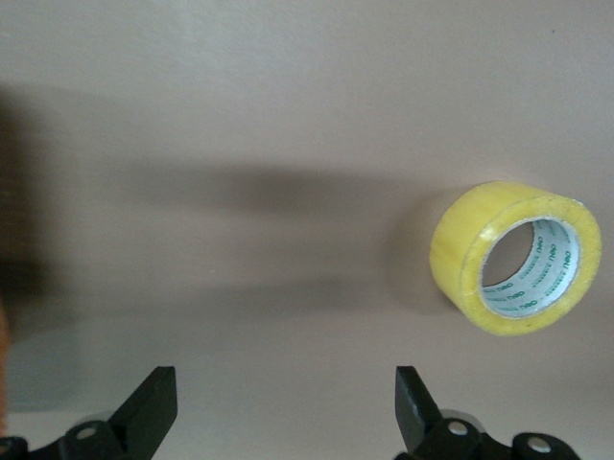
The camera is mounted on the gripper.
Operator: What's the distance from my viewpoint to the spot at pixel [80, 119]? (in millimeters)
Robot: Looks like 229 mm.
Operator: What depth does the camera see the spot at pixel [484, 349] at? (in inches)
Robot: Roughly 13.4 in.
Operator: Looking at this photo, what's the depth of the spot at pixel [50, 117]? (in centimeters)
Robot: 22.6 cm from the camera.
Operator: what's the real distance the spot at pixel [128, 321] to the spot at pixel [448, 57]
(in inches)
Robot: Roughly 11.7 in in a straight line.
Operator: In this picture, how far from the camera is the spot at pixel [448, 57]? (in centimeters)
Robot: Its depth is about 25.0 cm.
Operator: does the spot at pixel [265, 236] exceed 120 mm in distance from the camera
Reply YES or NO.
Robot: YES
